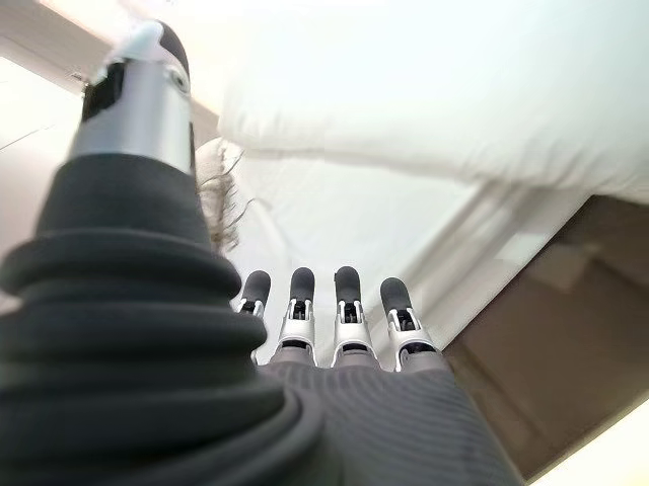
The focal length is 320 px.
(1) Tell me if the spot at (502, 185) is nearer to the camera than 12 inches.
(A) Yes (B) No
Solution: (B)
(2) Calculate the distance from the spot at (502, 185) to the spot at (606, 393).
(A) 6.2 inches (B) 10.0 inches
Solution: (B)
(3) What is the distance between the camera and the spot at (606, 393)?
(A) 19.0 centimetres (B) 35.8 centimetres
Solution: (B)
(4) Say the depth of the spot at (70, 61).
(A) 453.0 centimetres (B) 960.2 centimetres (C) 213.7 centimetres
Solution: (C)
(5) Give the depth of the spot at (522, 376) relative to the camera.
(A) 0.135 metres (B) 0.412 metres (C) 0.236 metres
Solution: (B)
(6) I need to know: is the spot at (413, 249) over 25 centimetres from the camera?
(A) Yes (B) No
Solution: (A)
